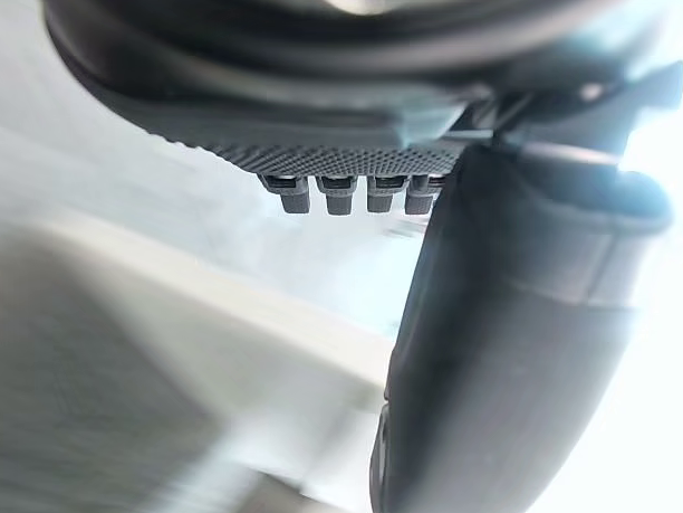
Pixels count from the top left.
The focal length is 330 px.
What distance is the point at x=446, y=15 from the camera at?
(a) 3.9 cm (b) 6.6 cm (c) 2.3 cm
(a) 3.9 cm
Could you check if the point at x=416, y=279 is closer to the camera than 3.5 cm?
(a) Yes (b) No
(b) No
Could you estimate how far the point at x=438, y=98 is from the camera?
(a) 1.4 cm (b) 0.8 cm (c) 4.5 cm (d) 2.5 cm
(c) 4.5 cm
